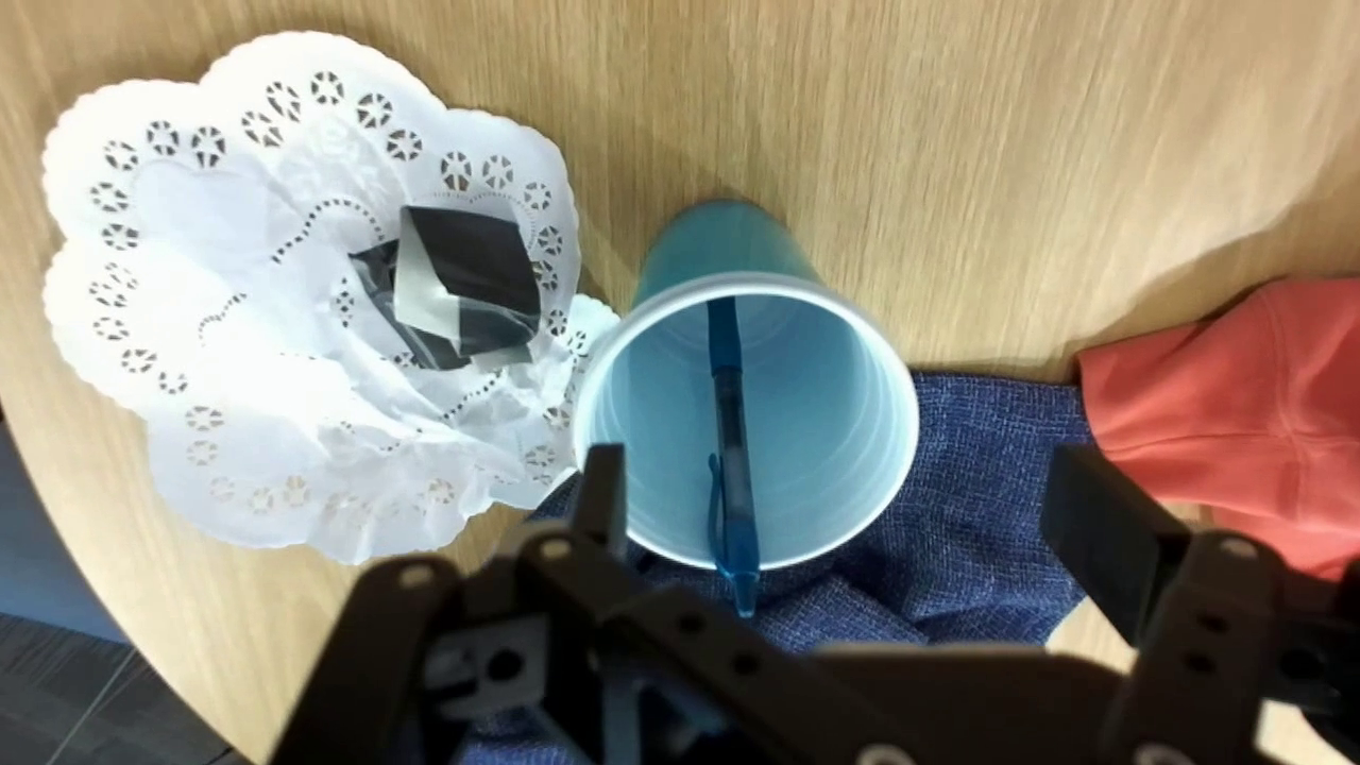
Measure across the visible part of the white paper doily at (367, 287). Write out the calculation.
Actual span ≈ 20.6 cm
Edges: (81, 379), (578, 220)
Span in the image = √((578 - 81)² + (379 - 220)²) = 522 px
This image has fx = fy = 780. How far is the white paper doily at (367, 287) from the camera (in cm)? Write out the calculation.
Distance from the camera = focal length · actual span / span in the image = 780 · 20.6 / 522 = 30.8 cm
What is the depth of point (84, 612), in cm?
69.9
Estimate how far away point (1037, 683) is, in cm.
9.1
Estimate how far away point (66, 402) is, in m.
0.32
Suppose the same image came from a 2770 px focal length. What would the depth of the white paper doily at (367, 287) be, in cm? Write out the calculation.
Distance from the camera = focal length · actual span / span in the image = 2770 · 20.6 / 522 = 109.3 cm
